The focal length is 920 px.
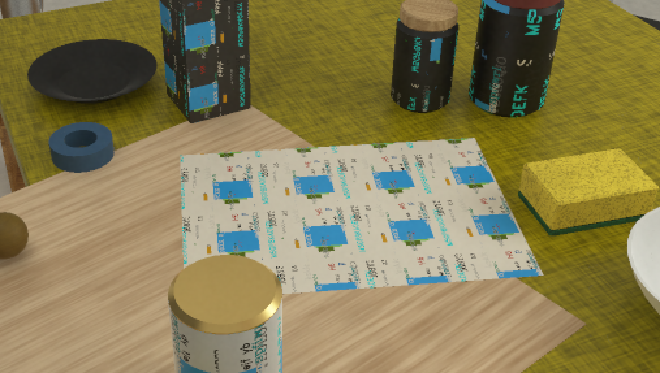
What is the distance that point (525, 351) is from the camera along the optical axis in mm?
708

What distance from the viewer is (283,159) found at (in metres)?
0.91

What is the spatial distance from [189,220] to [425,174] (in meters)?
0.23

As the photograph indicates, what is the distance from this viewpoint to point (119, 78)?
1018 mm

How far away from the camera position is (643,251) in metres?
0.76

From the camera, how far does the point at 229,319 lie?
1.864 feet

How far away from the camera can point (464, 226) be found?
0.83 meters

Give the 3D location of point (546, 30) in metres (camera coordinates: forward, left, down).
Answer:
(0.922, -0.211, -0.153)

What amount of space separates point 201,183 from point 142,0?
42.1 centimetres

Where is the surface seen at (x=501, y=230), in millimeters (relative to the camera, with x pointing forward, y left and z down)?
(825, -151, 39)

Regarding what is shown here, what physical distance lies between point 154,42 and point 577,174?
529 millimetres

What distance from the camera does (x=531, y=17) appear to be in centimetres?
90.8

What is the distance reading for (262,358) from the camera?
59.0cm

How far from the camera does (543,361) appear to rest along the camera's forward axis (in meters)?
0.70

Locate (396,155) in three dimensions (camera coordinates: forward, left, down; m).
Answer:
(0.917, -0.065, -0.031)
